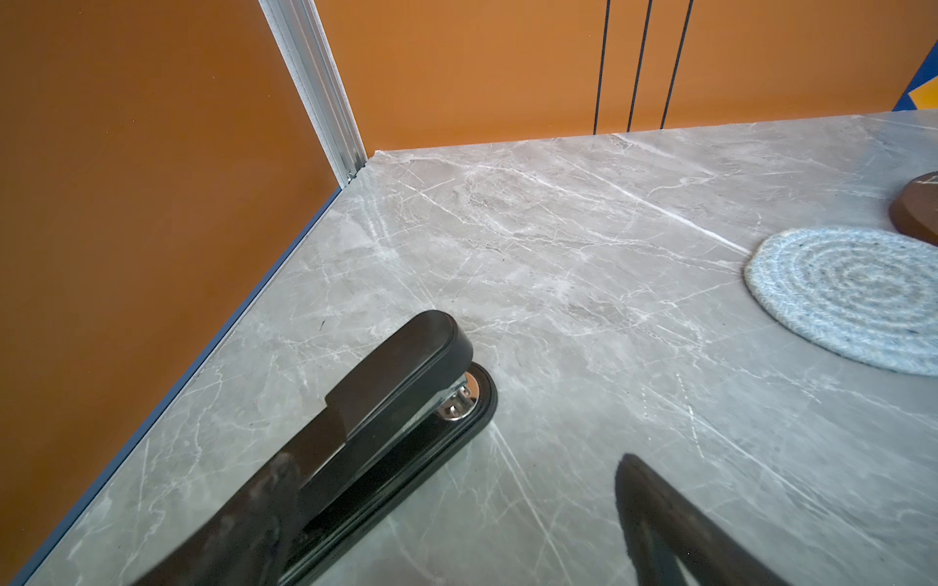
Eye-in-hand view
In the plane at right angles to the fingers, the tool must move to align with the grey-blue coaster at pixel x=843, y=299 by 216mm right and 0mm up.
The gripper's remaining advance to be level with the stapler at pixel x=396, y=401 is 39mm.
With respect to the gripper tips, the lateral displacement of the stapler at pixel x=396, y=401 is 24mm left.
